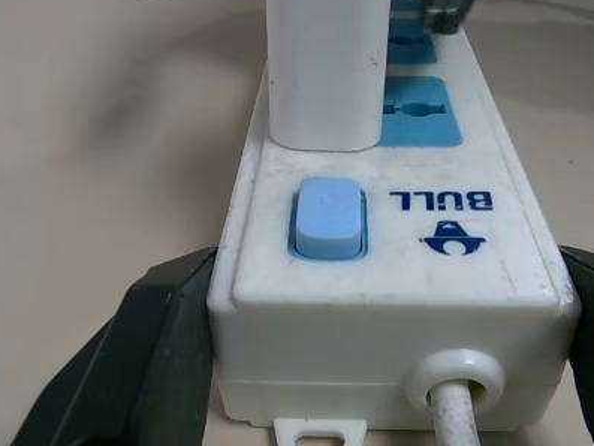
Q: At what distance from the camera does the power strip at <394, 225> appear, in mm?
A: I'd estimate 100 millimeters.
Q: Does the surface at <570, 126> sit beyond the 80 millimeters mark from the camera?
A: yes
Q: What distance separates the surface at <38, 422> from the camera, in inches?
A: Close to 2.6 inches.
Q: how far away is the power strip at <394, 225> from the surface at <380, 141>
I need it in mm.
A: I'd say 26 millimeters.
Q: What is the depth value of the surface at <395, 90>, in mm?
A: Its depth is about 136 millimeters.
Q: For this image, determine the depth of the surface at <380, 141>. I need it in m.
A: The surface at <380, 141> sits about 0.120 meters away.
